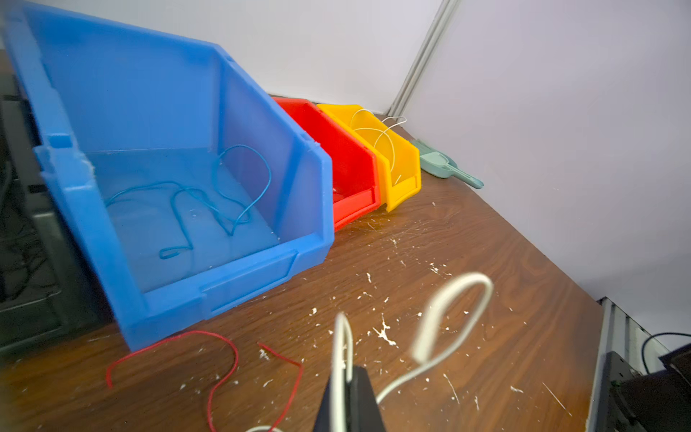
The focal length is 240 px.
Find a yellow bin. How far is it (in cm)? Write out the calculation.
Position in the image: (406, 164)
Edges: (352, 105), (412, 195)
Size in the image = √((412 - 352)² + (195 - 105)²) = 108 px
Physical size ≈ 19.1 cm
Distance from the camera = focal length × physical size / size in the image = 240 × 19.1 / 108 = 42.4 cm
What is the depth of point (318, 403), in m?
0.186
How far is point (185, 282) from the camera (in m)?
0.150
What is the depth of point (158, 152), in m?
0.284
